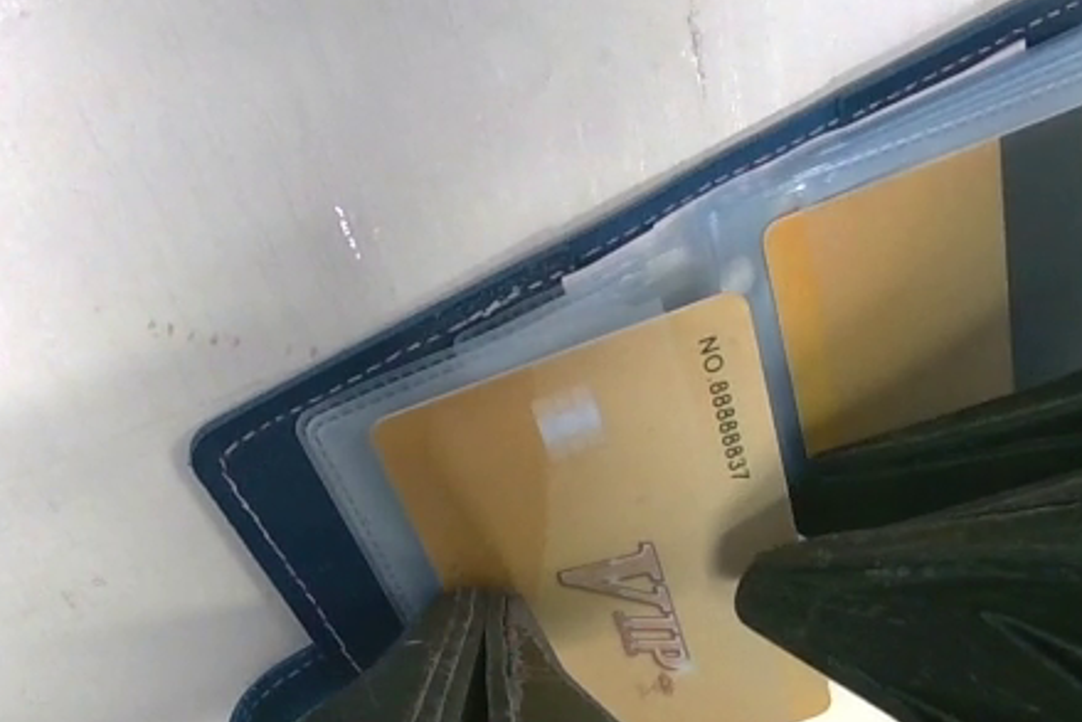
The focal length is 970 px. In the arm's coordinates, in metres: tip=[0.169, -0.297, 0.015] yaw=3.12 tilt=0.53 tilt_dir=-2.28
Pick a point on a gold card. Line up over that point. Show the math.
Gold card: at (592, 481)
Going straight down, the gripper lands at: (473, 584)
Gap right in the picture ≈ 0.016 m
Gap up in the picture ≈ 0.019 m
Picture right, in the arm's axes = (cos(yaw), sin(yaw)) = (cos(3.12), sin(3.12)) = (-1.000, 0.022)
Picture up, in the arm's axes = (-sin(yaw), cos(yaw)) = (-0.022, -1.000)
Move = gap right × picture right + gap up × picture up = 0.016 × (-1.000, 0.022) + 0.019 × (-0.022, -1.000) = (-0.016, -0.019) m
Goal = tip + move = (0.169, -0.297) + (-0.016, -0.019) = (0.153, -0.316) m
Length of the move = √((-0.016)² + (-0.019)²) = 0.025 m
Lined up to begin with (within 0.02 m)? 0.025 ≥ 0.02, so no
